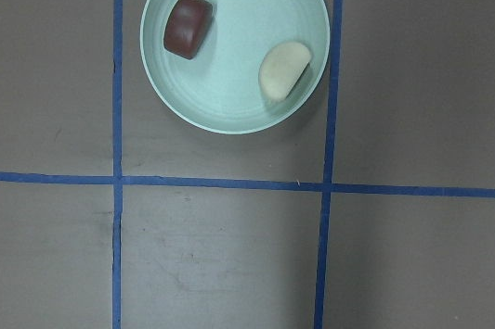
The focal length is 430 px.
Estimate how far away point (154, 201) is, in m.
0.50
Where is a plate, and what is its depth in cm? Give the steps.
Pixel: (262, 10)
Edges: (141, 53), (327, 53)
Apparent size = 327 - 141 = 186 px
Actual size ~ 19.6 cm
Depth = focal length * actual size / apparent size = 430 * 19.6 / 186 = 45.3 cm
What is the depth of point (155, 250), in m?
0.51
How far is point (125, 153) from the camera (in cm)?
49.5
